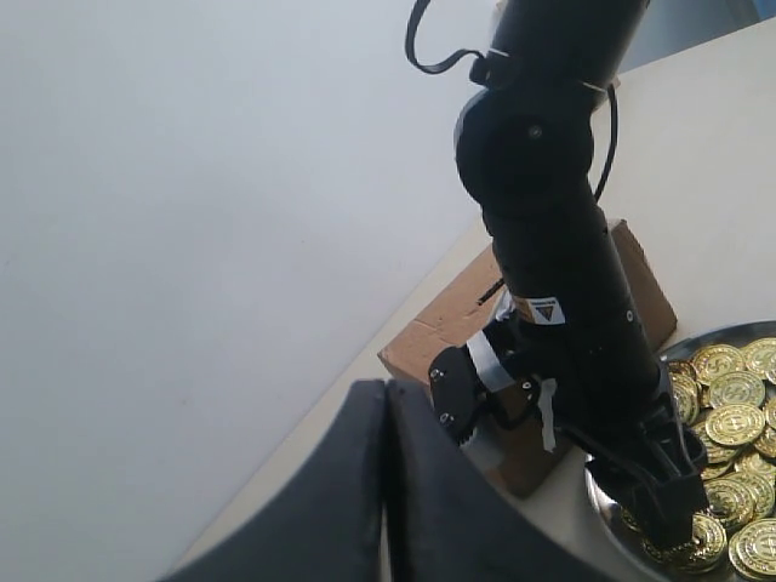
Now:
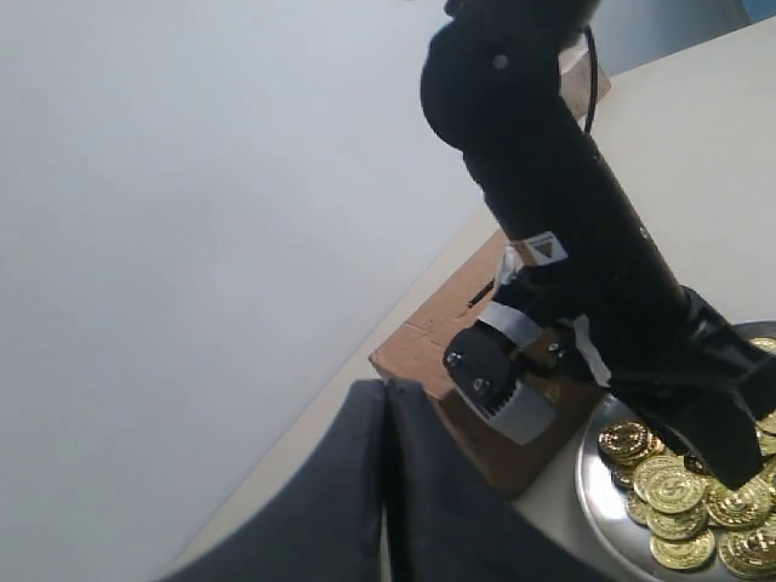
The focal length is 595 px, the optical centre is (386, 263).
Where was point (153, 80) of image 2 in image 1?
[163, 76]
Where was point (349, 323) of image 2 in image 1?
[357, 319]
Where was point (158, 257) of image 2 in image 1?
[167, 253]
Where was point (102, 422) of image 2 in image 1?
[112, 417]
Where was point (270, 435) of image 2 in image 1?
[278, 431]
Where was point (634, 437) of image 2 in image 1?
hidden
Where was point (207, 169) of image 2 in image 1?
[217, 165]
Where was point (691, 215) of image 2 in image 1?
[704, 213]
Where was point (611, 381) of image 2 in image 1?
moved
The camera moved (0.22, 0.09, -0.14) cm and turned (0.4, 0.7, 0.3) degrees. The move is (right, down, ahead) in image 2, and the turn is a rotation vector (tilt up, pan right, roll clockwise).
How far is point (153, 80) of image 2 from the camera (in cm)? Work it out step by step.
In image 1: (163, 76)
Lens distortion: small
With the camera's turn undone = (163, 76) rotated by (-0.4, -0.7, -0.3) degrees = (154, 81)
Parallax in x = 154 - 153 = 1 px, too small to triangulate
Estimated depth: about 68.1 cm
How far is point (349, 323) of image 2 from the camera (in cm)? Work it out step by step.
In image 1: (357, 319)
Lens distortion: small
With the camera's turn undone = (357, 319) rotated by (-0.4, -0.7, -0.3) degrees = (350, 323)
Parallax in x = 350 - 349 = 1 px, too small to triangulate
Estimated depth: about 82.6 cm
